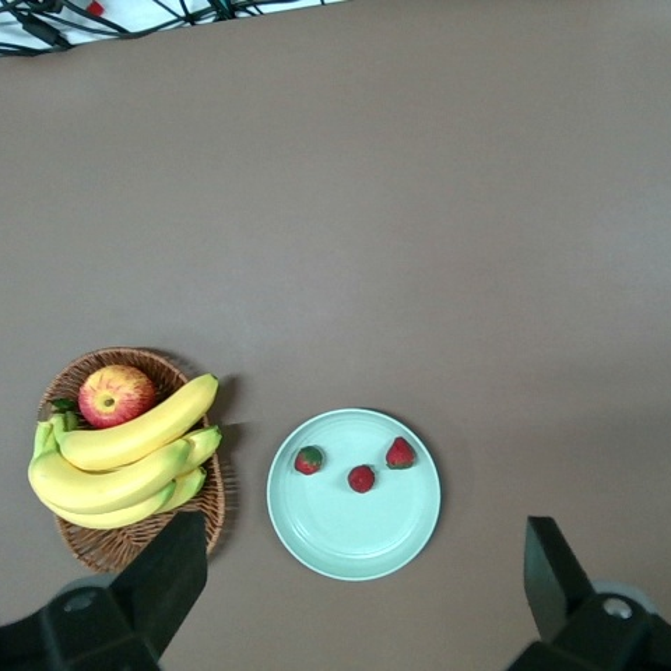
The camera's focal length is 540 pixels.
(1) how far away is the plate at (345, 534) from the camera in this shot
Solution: approx. 64.0 cm
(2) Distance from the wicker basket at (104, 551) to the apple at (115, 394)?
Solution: approx. 20.7 cm
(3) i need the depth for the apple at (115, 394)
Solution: approx. 58.0 cm
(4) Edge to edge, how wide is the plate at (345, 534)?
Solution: approx. 20.0 cm
